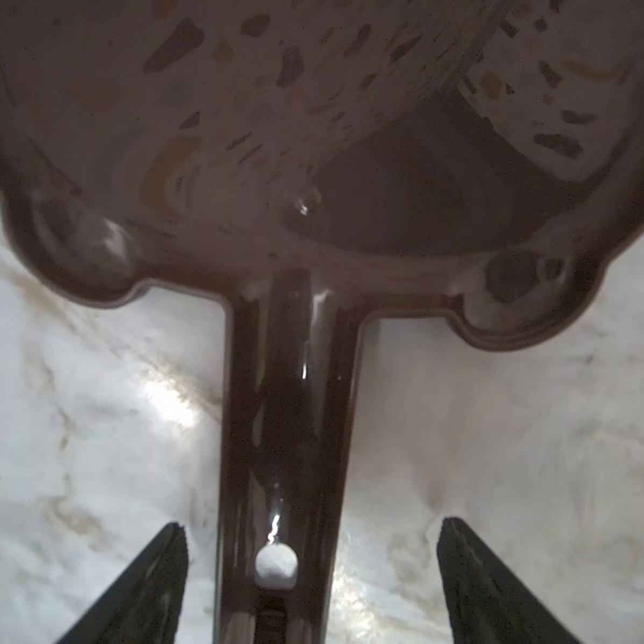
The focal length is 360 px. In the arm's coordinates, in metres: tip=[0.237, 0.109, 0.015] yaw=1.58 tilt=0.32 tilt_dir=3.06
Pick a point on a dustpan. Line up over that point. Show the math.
Dustpan: pixel (288, 167)
Spot straight below the gripper: (307, 525)
Gap right in the picture ≈ -0.004 m
Gap up in the picture ≈ 0.090 m
Picture right, in the arm's axes = (cos(yaw), sin(yaw)) = (cos(1.58), sin(1.58)) = (-0.009, 1.000)
Picture up, in the arm's axes = (-sin(yaw), cos(yaw)) = (-1.000, -0.009)
Move = gap right * picture right + gap up * picture up = -0.004 * (-0.009, 1.000) + 0.090 * (-1.000, -0.009) = (-0.090, -0.005) m
Target = tip + move = (0.237, 0.109) + (-0.090, -0.005) = (0.147, 0.104) m
Distance to move = sqrt((-0.090)^2 + (-0.005)^2) = 0.090 m
Lined up already (within 0.02 m)? 0.090 >= 0.02, so no
